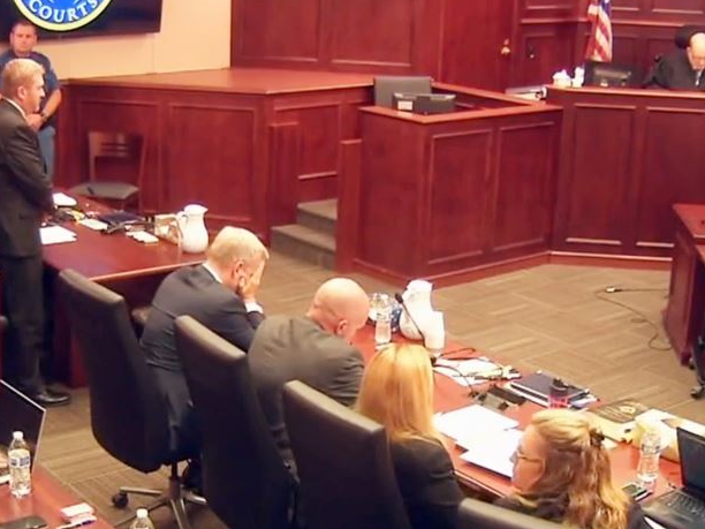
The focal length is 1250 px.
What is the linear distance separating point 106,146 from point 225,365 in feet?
18.3

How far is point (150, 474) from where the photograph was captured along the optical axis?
5529 mm

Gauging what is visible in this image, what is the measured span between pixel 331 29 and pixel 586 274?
10.5 feet

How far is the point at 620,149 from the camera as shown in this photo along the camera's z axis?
8.74 m

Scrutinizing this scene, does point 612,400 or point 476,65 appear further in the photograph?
point 476,65

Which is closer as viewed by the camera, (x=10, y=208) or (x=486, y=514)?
(x=486, y=514)

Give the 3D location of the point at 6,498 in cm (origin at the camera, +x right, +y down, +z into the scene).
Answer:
(-104, 70, 373)

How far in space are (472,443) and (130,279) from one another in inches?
97.1

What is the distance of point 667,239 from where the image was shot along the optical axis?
8.87m

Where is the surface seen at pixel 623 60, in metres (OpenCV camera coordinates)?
(2.67, -2.01, 12.39)

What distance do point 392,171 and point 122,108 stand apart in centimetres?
237

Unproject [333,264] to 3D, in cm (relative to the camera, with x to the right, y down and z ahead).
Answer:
(-13, 0, 862)

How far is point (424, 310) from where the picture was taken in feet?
16.7

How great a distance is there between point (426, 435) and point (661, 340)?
163 inches

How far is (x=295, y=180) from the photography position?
30.8 feet

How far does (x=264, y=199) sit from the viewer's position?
9.24 metres

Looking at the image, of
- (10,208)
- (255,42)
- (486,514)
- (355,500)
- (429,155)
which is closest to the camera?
(486,514)

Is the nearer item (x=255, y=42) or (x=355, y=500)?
(x=355, y=500)

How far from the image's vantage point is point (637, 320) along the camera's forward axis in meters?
7.83

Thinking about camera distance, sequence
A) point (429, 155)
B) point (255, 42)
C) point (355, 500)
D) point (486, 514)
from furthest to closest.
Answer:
point (255, 42) → point (429, 155) → point (355, 500) → point (486, 514)

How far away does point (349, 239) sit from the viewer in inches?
335

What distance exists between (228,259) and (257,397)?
2.68 ft

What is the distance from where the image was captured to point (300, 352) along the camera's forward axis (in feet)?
14.1
